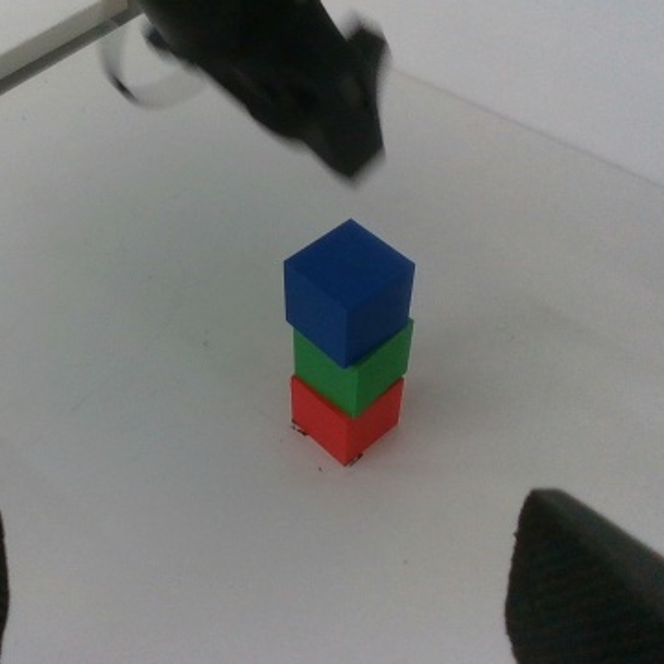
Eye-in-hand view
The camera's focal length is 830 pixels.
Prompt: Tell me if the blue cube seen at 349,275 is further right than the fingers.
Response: Yes.

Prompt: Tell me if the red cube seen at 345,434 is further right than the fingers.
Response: Yes.

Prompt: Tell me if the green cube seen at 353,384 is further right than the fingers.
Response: Yes.

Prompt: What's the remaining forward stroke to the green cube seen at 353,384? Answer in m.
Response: 0.33 meters.

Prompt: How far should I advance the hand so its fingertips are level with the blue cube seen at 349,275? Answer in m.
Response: 0.31 meters.

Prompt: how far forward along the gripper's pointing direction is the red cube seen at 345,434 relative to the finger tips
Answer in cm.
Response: 35 centimeters.

